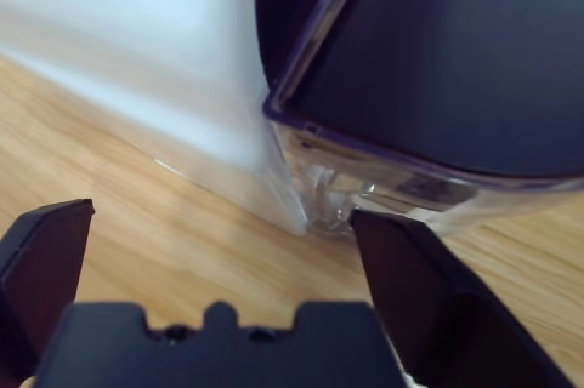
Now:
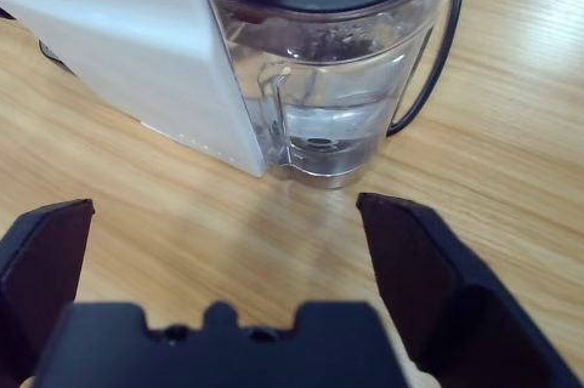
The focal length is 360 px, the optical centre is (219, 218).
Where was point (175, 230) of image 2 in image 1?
[198, 294]
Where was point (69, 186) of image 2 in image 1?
hidden
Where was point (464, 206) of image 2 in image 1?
[557, 285]
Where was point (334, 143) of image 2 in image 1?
hidden
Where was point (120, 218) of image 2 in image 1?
[135, 275]
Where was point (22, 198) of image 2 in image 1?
hidden
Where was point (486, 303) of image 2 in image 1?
on the gripper
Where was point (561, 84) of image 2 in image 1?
out of view
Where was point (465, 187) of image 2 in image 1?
[559, 260]
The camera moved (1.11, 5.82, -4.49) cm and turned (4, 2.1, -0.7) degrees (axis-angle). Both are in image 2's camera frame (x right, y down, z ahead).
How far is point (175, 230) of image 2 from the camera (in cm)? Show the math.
Same point in image 1: (198, 294)
Lens distortion: small
Corrected for the turn = (198, 294) rotated by (-4, -2.1, 0.7) degrees = (183, 321)
Shift in y = 321 - 230 = 91 px
Pixels from centre = 321 - 218 = 103 px
Depth = (focal length × move down - pixels from centre × move ahead) / shift = (360 × 5.82 - 103 × (-4.49)) / 91 = (2095.2 - (-462.47)) / 91 = 2557.67 / 91 = 28.1 cm
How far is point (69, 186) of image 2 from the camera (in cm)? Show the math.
Same point in image 1: hidden, so can't triangulate
Depth by eye ≈ 32.2 cm
